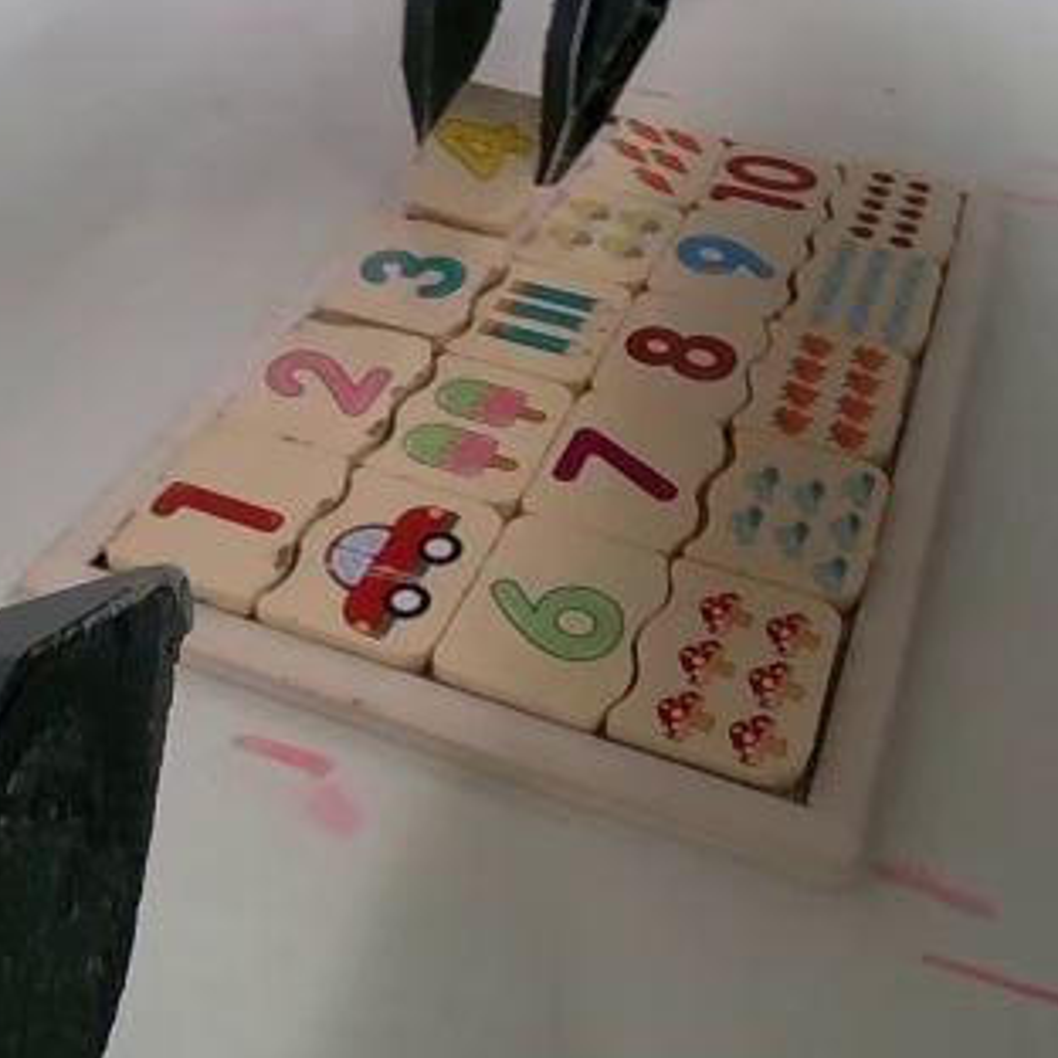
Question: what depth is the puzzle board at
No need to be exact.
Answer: 22 centimetres

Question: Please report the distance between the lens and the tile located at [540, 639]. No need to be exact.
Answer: 20 centimetres

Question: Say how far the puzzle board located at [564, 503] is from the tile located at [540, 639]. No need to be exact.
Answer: 3 centimetres

